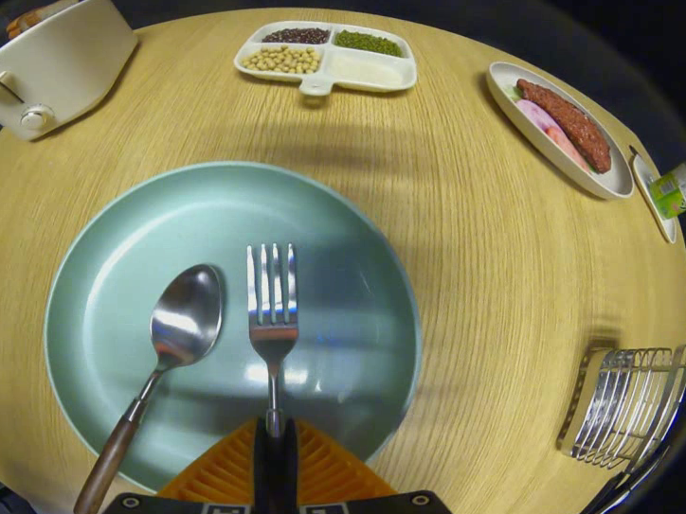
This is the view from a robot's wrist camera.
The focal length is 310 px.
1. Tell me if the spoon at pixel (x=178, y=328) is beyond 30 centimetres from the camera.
no
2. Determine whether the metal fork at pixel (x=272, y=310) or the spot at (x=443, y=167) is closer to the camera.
The metal fork at pixel (x=272, y=310) is the nearer one.
